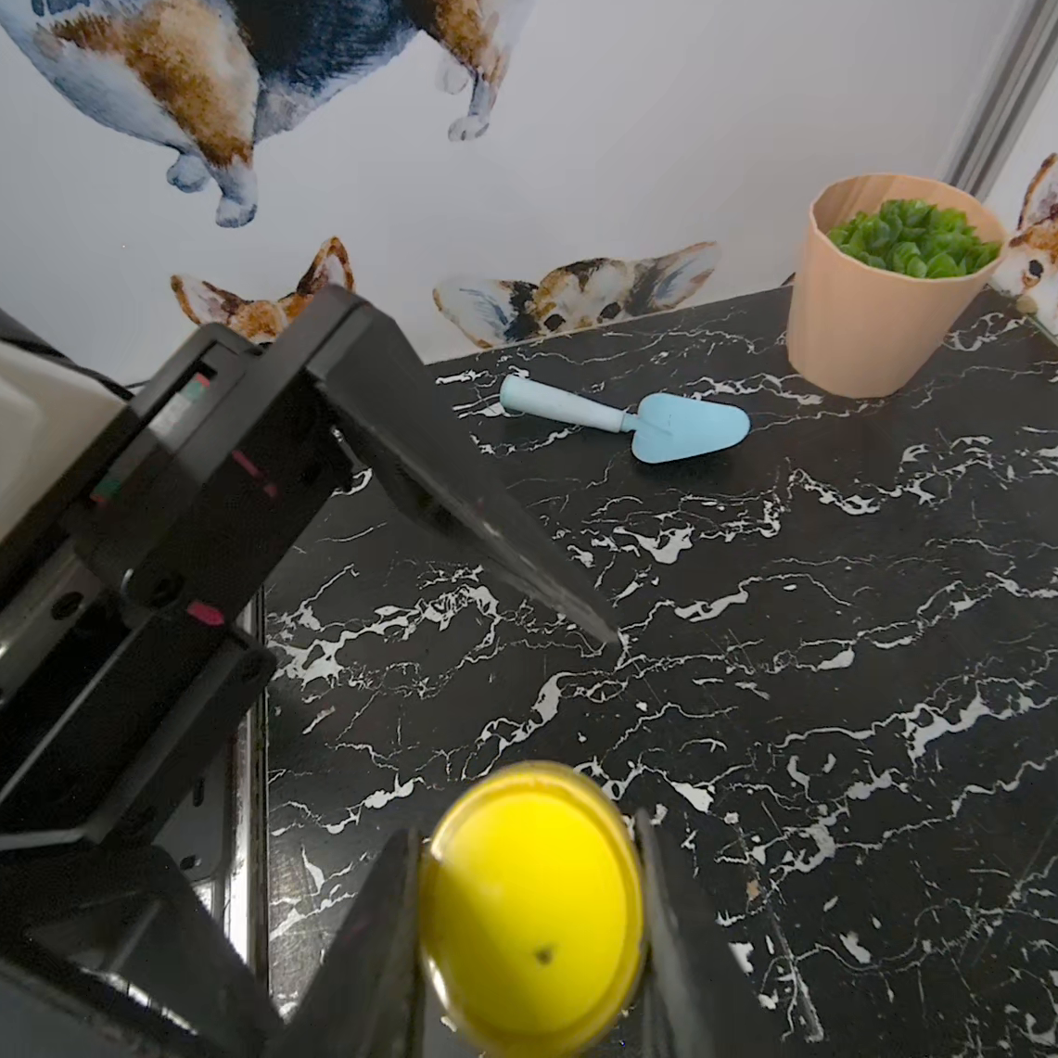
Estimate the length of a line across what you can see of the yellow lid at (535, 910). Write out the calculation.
Real size ≈ 2.8 cm
Opposite edges: (420, 910), (641, 910)
Apparent size = 641 − 420 = 221 px
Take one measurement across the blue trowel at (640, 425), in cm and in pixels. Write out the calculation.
Real size ≈ 18.7 cm
Opposite edges: (506, 410), (742, 438)
Apparent size = √((742 − 506)² + (438 − 410)²) = 238 px
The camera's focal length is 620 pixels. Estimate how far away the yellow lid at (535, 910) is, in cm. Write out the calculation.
Distance = focal length × real size / apparent size = 620 × 2.8 / 221 = 7.9 cm
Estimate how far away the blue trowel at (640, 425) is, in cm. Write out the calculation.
Distance = focal length × real size / apparent size = 620 × 18.7 / 238 = 48.7 cm
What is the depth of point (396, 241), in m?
0.527
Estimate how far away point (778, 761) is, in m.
0.364
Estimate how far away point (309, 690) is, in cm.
39.6
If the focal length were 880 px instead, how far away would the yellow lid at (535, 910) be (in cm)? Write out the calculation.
Distance = focal length × real size / apparent size = 880 × 2.8 / 221 = 11.1 cm
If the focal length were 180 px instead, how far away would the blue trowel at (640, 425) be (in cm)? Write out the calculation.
Distance = focal length × real size / apparent size = 180 × 18.7 / 238 = 14.1 cm
